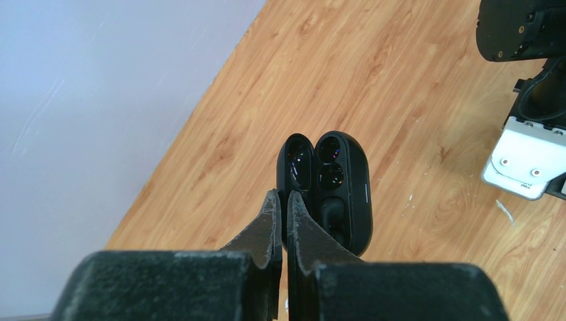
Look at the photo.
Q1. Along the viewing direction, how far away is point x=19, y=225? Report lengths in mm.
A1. approx. 497 millimeters

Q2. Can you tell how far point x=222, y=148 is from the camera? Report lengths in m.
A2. approx. 0.58 meters

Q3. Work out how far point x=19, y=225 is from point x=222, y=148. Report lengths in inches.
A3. approx. 15 inches

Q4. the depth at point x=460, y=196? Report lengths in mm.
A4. approx. 369 millimeters

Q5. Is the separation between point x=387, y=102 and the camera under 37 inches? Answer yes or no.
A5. yes

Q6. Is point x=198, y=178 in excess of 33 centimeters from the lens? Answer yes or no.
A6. yes

